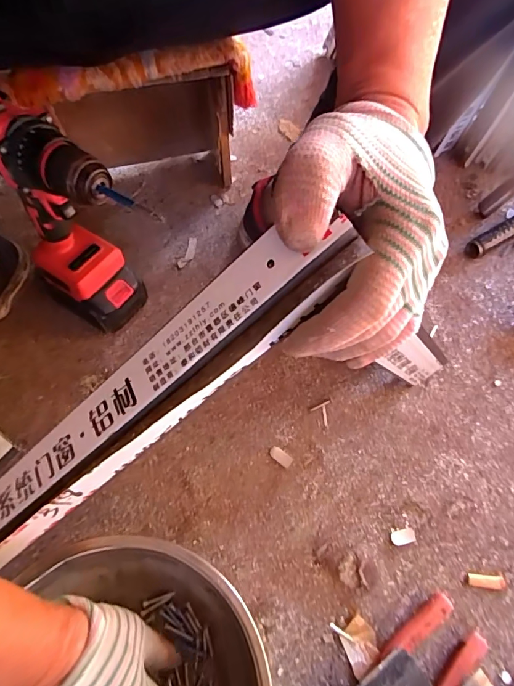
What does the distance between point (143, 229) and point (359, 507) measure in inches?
18.79

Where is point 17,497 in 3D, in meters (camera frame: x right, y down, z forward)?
(-0.150, 0.097, 0.259)

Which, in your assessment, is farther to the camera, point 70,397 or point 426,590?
point 70,397

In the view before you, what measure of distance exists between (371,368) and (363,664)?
300 millimetres

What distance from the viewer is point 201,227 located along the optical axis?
620mm

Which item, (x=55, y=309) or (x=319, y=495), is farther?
(x=55, y=309)

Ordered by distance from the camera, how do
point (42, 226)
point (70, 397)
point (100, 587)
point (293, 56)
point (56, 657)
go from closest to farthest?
1. point (56, 657)
2. point (100, 587)
3. point (42, 226)
4. point (70, 397)
5. point (293, 56)

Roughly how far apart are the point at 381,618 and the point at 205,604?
166 mm

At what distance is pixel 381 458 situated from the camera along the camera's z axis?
0.455m

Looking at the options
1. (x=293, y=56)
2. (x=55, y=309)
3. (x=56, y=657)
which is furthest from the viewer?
(x=293, y=56)

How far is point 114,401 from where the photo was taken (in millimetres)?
233

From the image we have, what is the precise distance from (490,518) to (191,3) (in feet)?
2.052

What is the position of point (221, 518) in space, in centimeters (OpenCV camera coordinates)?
(-3.6, 18.2, 42.4)

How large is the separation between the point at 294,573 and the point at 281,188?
367 millimetres

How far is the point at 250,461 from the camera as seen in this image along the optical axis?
0.451m

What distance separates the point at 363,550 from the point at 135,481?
246 millimetres

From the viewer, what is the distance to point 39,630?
255 millimetres

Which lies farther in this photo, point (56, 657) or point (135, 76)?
point (135, 76)

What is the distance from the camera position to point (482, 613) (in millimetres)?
383

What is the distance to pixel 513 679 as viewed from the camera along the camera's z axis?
35.8 cm

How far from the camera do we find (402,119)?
0.224 m

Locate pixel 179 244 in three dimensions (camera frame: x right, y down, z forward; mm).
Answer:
(-112, -142, 603)

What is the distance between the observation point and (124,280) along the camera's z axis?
1.638 feet
